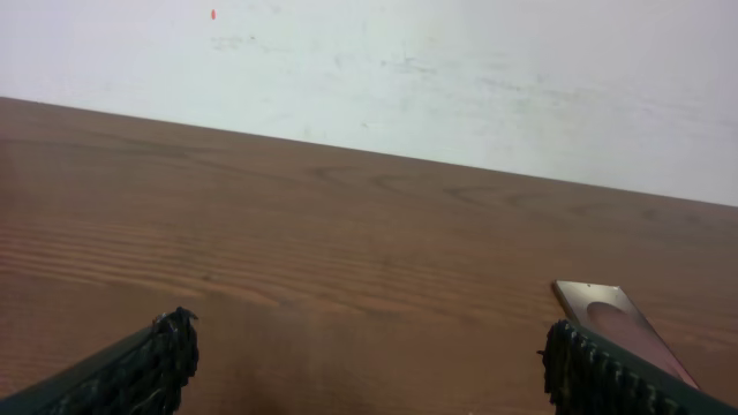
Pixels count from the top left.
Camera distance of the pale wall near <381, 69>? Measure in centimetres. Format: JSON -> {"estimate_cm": 56.1}
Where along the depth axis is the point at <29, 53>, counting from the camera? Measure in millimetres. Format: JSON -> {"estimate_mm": 545}
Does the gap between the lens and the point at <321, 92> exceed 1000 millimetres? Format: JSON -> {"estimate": false}
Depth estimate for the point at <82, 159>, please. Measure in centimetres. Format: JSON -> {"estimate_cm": 45.9}
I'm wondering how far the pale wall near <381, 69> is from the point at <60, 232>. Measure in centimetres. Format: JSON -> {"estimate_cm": 43.9}
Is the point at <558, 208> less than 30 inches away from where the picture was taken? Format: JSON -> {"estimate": true}
